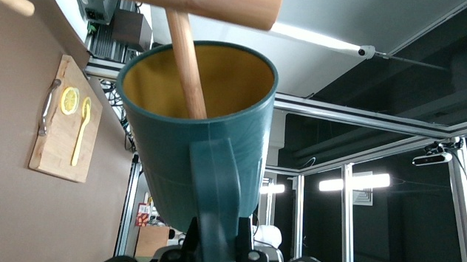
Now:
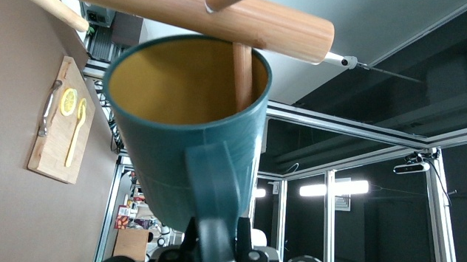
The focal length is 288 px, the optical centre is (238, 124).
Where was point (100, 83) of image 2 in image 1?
[107, 82]
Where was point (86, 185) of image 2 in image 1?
[99, 184]
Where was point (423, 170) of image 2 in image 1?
[445, 160]
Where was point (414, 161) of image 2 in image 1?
[435, 152]
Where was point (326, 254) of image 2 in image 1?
[345, 251]
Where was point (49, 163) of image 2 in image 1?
[51, 162]
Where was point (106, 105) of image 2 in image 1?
[116, 104]
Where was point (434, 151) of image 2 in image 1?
[456, 140]
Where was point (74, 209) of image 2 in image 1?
[86, 207]
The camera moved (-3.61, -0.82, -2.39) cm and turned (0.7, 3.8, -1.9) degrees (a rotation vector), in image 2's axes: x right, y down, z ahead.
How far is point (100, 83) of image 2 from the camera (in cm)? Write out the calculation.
Same point in image 1: (107, 82)
Lens distortion: small
Corrected for the turn = (107, 82) rotated by (-0.7, -3.8, 1.9) degrees = (85, 79)
Disparity in x = 85 - 100 = -15 px
Pixels from centre = 85 - 238 = -153 px
Depth = (focal length · move right - pixels from centre · move ahead) / disparity = (288 · (-3.61) - (-153) · (-2.39)) / (-15) = (-1039.68 - 365.67) / (-15) = -1405.35 / (-15) = 93.7 cm
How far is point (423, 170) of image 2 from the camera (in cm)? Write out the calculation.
Same point in image 1: (445, 160)
Lens distortion: small
Corrected for the turn = (445, 160) rotated by (-0.7, -3.8, 1.9) degrees = (416, 168)
Disparity in x = 416 - 423 = -7 px, too small to triangulate
Depth by eye ≈ 92.8 cm
